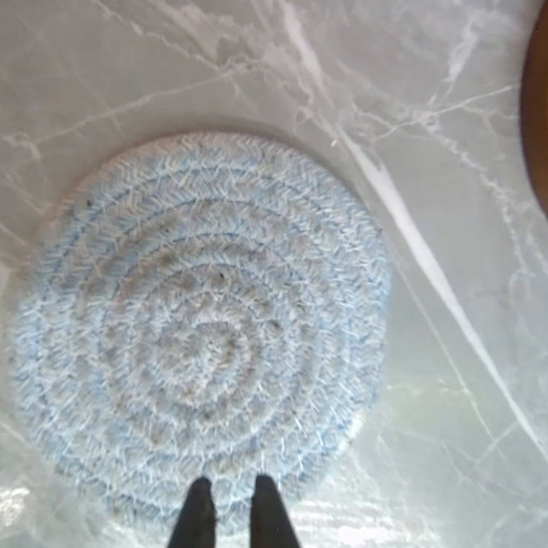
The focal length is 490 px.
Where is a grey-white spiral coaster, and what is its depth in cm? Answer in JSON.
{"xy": [199, 322], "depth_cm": 13.4}
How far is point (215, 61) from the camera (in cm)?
13.1
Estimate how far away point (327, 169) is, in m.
0.139
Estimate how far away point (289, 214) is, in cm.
13.3
